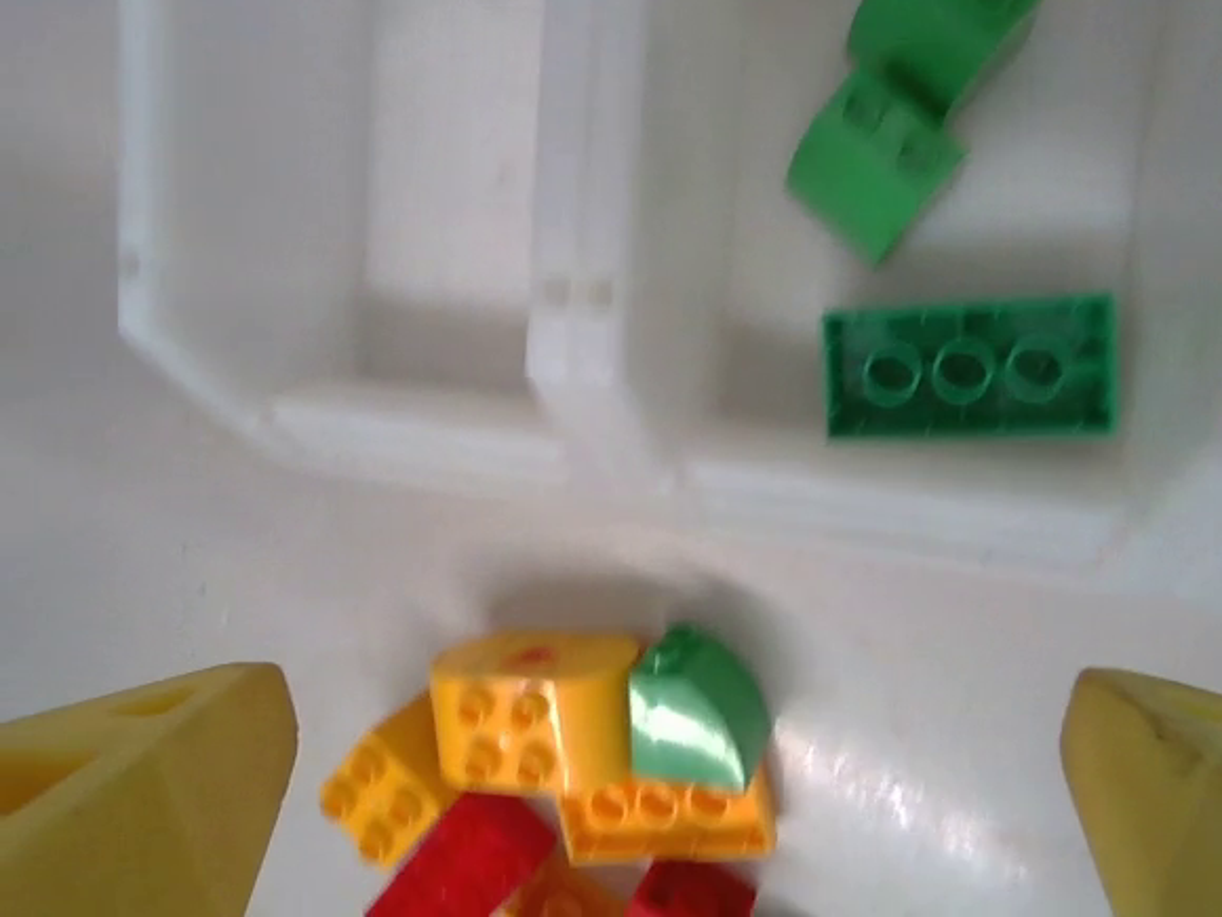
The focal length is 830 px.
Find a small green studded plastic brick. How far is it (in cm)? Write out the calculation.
Position in the image: (1027, 367)
Endpoints: (826, 375), (1115, 364)
Apparent size = sqrt((1115 - 826)^2 + (375 - 364)^2) = 289 px
Real size ≈ 6.3 cm
Distance from the camera = focal length * real size / apparent size = 830 * 6.3 / 289 = 18.1 cm
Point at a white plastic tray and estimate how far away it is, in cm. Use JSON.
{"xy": [359, 268], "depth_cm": 26.1}
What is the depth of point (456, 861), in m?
0.25
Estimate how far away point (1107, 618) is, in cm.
21.0
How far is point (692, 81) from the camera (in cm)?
17.4
